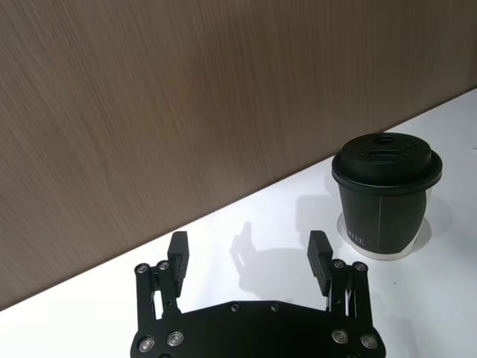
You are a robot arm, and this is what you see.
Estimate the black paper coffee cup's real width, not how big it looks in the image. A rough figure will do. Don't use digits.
Nine centimetres

